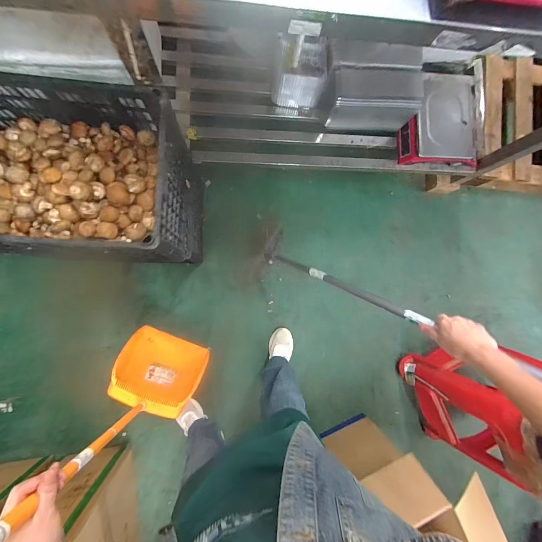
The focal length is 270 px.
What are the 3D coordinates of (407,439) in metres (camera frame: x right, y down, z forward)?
(0.659, 0.811, 1.305)

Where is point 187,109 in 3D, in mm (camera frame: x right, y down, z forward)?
(-322, -622, 1043)

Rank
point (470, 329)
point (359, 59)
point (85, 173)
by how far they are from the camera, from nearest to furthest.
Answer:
point (470, 329) → point (85, 173) → point (359, 59)

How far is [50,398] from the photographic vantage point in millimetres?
1170

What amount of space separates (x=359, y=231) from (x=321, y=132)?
19.00 inches

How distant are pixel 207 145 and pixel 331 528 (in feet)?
3.785

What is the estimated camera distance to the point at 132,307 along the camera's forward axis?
1182mm

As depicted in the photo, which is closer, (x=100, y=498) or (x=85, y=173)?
(x=85, y=173)

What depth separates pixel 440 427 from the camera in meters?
1.120

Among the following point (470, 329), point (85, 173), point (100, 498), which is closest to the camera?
point (470, 329)

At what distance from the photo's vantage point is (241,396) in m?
1.148

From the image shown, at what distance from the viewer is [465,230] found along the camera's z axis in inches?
55.79

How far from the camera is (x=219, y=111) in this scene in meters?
1.087

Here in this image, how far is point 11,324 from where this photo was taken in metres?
1.120

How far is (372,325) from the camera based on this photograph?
1.245 meters

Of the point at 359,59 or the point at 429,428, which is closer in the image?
the point at 359,59

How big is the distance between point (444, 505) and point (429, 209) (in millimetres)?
1162

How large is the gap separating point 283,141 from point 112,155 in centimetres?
65.8

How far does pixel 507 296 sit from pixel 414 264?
1.939ft

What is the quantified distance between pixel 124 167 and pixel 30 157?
0.226 meters

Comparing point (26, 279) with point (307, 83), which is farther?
point (26, 279)

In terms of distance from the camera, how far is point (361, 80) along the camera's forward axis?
3.225ft

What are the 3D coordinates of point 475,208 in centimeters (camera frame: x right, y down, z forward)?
(107.4, -33.0, 142.5)
